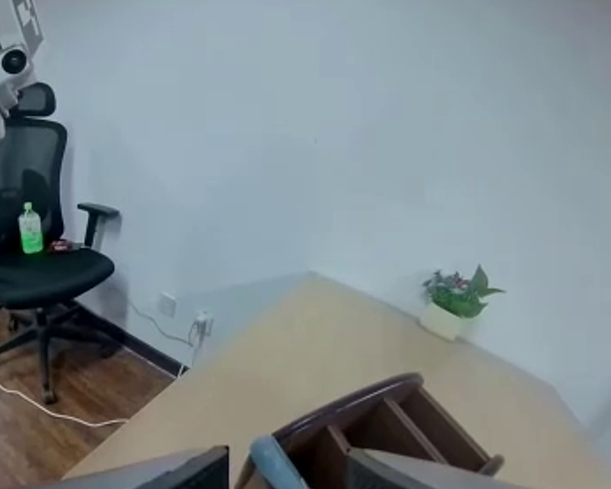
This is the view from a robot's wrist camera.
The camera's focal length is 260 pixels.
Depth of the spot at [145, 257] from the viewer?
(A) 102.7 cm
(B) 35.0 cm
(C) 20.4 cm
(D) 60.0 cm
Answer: A
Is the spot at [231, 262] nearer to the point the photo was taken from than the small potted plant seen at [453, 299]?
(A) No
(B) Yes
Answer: A
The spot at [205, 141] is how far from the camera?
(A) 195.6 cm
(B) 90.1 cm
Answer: B
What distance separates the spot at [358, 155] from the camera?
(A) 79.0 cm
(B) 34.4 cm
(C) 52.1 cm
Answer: A
